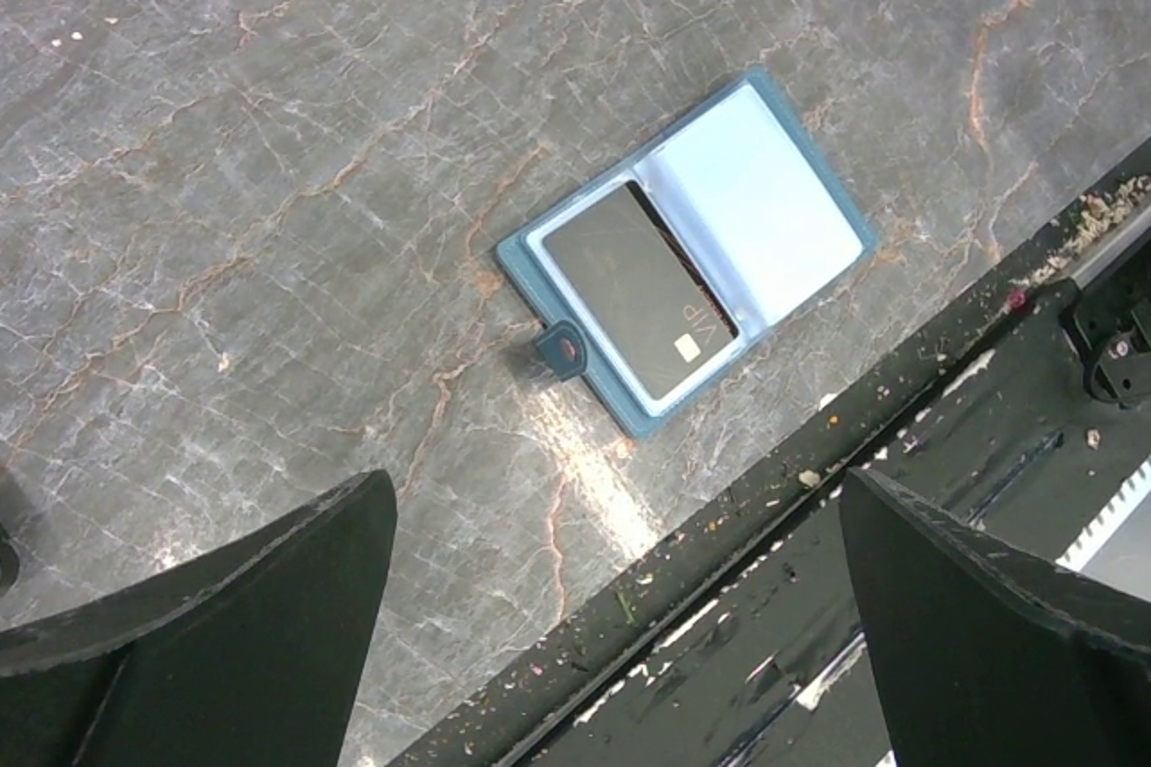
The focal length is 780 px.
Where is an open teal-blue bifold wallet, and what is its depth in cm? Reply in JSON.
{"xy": [751, 200], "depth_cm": 35.6}
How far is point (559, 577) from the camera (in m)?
0.33
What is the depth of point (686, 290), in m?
0.35
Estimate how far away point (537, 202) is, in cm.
33.9
